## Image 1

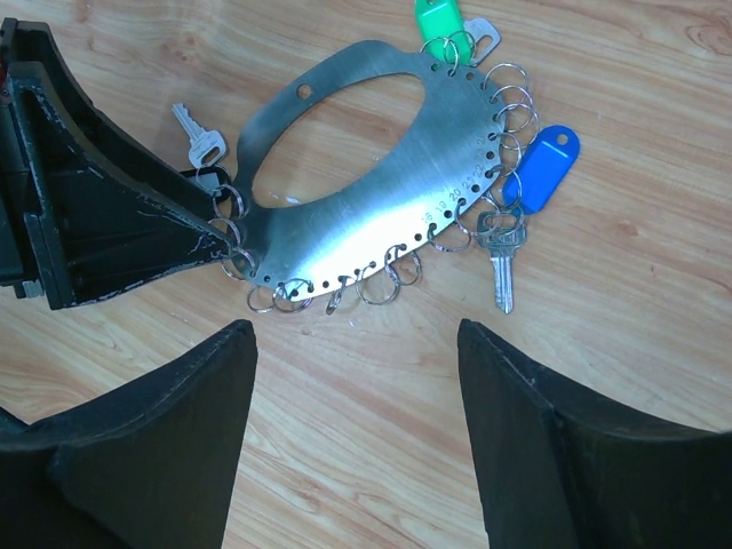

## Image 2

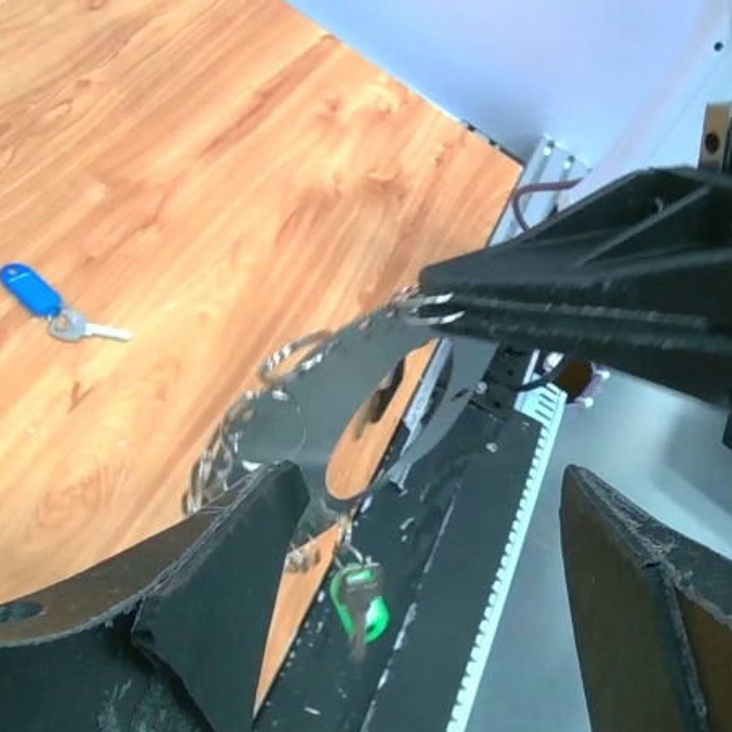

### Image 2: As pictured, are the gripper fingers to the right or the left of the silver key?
Right.

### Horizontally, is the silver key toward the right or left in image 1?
Right.

